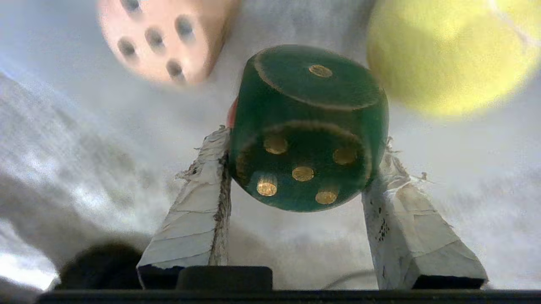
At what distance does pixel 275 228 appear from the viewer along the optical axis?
0.317 metres

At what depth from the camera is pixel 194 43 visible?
11.9 centimetres

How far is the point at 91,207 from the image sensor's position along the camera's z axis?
0.337m

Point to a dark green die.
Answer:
[308,126]

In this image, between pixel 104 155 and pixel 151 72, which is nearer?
pixel 151 72

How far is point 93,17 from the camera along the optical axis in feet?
0.550

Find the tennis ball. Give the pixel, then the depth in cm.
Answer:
(448, 54), 10.3 cm

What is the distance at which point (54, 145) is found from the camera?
26.0 centimetres

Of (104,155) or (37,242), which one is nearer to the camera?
(104,155)

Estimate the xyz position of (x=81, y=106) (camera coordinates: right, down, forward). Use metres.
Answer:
(-0.155, -0.040, 0.221)

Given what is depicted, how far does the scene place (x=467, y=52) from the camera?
0.100 metres

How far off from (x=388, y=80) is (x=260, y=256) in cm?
31.1

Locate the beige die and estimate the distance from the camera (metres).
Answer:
[166,38], 0.118 metres

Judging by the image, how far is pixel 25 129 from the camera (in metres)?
0.250

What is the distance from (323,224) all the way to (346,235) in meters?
0.033

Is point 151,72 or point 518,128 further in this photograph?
point 518,128

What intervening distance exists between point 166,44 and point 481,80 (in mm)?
132

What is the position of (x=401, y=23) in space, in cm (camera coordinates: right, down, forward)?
(5.0, -5.1, 10.5)

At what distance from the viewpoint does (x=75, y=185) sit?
307 millimetres
